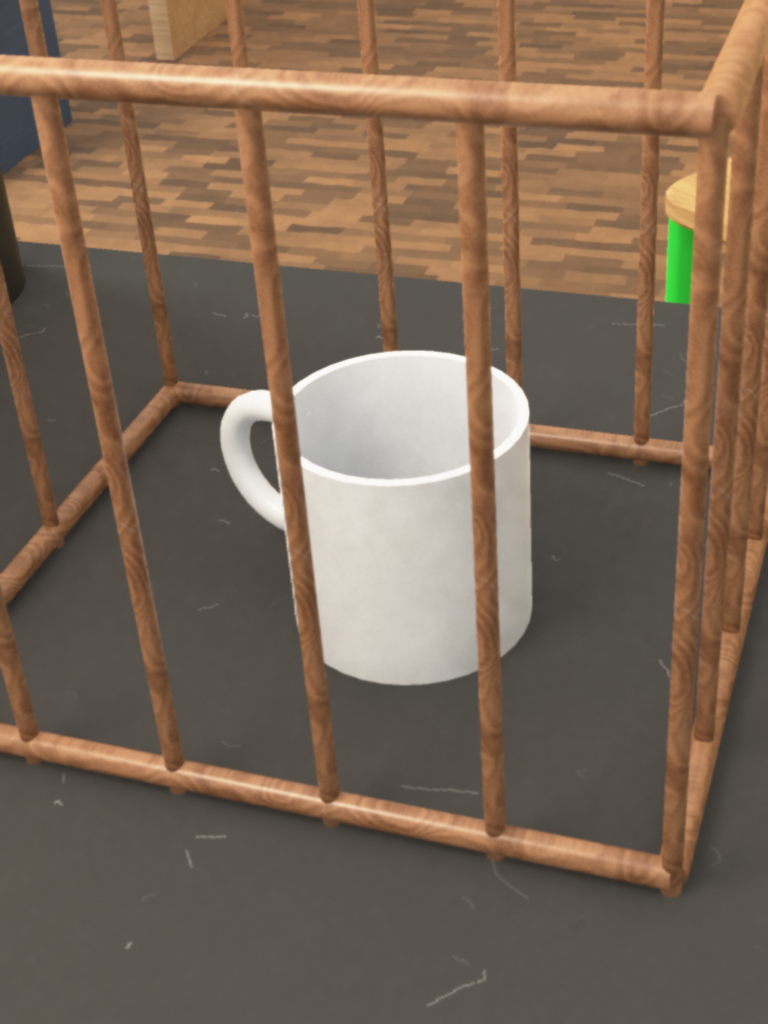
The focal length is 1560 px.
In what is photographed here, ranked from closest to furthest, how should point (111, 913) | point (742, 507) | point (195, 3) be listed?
point (111, 913) < point (742, 507) < point (195, 3)

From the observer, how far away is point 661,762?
0.455 m

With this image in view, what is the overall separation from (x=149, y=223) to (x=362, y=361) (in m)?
0.135

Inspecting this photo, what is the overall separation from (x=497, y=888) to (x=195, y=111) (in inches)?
115.58

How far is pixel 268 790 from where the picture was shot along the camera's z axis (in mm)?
443

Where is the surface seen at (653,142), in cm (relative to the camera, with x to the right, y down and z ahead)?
(8.8, -12.1, 51.0)

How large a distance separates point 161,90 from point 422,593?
0.629ft

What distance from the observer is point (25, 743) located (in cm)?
46.7

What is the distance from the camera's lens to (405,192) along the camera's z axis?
2.776 m

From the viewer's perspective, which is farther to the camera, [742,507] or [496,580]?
[742,507]

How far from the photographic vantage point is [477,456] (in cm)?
35.3

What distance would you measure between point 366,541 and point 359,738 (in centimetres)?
6.1

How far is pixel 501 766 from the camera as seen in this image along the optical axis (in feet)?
1.343

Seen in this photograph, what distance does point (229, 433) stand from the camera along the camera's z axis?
525 mm

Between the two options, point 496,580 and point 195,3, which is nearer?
point 496,580

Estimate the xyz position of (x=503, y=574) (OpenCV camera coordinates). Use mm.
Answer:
(37, 19, 481)

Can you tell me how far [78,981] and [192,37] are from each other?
3.336 meters

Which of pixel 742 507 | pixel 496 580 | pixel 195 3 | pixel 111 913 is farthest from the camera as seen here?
pixel 195 3

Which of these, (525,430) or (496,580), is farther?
(525,430)

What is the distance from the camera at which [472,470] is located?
0.356 meters

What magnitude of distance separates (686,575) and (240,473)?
21.7 centimetres

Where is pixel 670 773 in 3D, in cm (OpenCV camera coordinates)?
(7.1, 6.5, 38.9)

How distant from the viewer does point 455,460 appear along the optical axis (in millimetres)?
527
